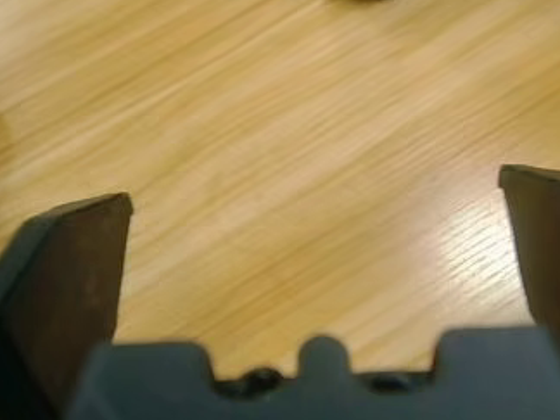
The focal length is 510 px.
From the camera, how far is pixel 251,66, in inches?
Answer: roughly 12.3in
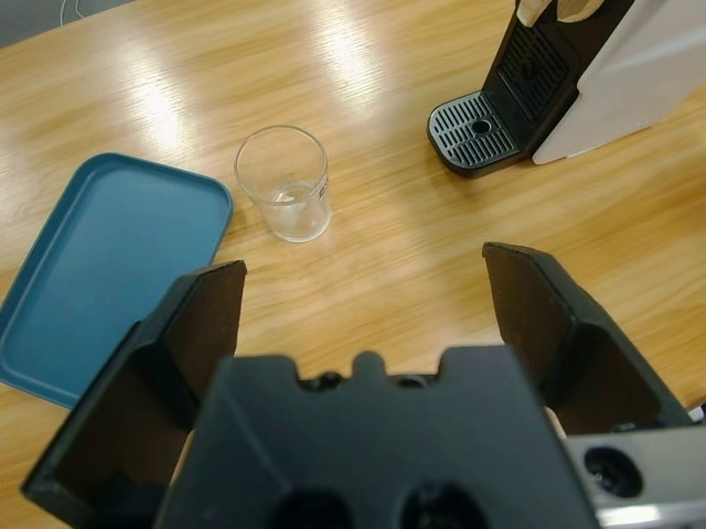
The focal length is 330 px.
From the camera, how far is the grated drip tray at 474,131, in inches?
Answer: roughly 13.2in
